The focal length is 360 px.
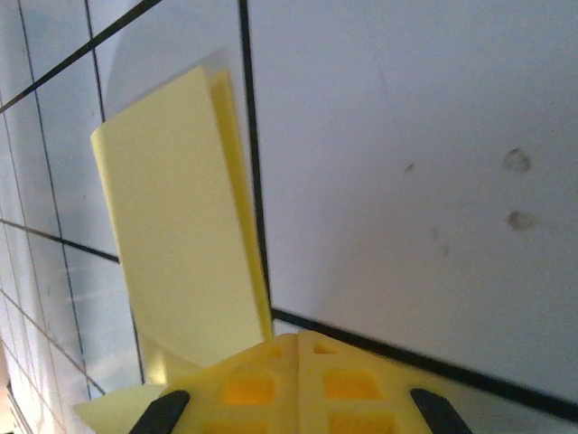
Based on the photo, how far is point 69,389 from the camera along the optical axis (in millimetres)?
302

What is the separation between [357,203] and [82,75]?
0.159 metres

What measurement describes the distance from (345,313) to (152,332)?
0.111 metres

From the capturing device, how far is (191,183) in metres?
0.121

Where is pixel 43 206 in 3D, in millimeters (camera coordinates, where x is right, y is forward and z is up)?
(-178, 257, 10)

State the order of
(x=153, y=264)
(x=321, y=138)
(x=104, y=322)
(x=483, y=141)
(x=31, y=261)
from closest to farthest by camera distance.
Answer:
1. (x=483, y=141)
2. (x=321, y=138)
3. (x=153, y=264)
4. (x=104, y=322)
5. (x=31, y=261)

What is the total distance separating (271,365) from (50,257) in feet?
0.874

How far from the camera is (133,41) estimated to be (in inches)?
5.20

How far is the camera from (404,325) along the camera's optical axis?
7.6 cm

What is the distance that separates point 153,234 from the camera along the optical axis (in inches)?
5.71

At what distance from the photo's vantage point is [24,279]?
350mm

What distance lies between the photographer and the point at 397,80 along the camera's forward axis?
0.224ft

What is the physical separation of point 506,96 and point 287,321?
75mm

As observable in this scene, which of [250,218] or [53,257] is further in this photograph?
[53,257]

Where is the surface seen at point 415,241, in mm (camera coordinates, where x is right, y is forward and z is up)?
(25, 71, -4)

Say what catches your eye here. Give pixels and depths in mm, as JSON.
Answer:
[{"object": "folded paper", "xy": [181, 243], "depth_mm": 131}]

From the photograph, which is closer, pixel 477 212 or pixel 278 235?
pixel 477 212

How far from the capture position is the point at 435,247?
0.226 feet
